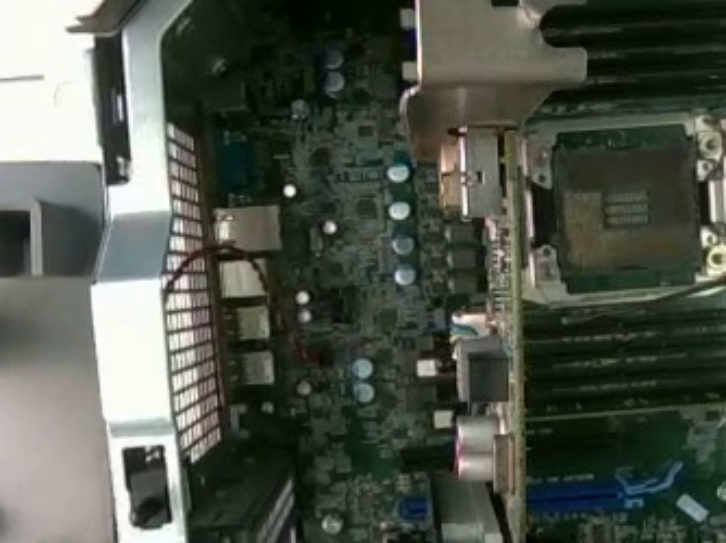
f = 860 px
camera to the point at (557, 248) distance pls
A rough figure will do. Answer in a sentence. The distance between the lens and the point at (557, 248) is 34 centimeters.
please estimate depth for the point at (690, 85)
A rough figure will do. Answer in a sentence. The depth of the point at (690, 85) is 34 centimeters.
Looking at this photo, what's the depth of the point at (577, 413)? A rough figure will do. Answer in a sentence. Along the camera's viewing axis, the point at (577, 413) is 34 centimeters out.
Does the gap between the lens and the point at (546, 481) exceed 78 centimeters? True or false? False.
